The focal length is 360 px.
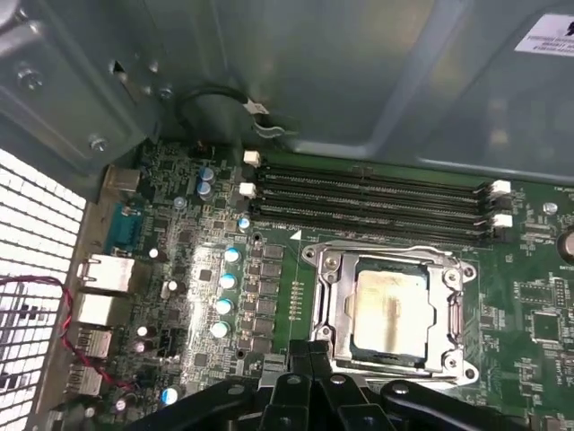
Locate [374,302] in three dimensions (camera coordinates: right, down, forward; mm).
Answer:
(49, 46, 196)

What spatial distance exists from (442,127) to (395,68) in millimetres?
52

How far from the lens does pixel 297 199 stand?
0.216 meters

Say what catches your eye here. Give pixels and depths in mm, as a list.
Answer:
- cpu cover [395, 259]: 206 mm

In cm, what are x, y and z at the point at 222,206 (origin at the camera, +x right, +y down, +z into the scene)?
(-3.7, -0.8, 21.6)

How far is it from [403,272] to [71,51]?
185mm

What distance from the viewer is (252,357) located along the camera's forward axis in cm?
19.5

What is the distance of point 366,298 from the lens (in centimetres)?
19.7

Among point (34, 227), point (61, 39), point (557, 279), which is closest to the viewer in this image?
point (61, 39)

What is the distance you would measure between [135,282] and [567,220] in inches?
10.11

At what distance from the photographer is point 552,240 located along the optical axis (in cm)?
21.4

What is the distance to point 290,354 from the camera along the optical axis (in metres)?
0.142

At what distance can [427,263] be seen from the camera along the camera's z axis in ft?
0.672

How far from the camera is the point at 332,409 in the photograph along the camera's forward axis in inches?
3.71

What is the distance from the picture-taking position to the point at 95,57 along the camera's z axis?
0.417 ft

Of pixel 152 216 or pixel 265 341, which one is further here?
pixel 152 216

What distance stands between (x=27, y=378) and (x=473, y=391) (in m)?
0.219
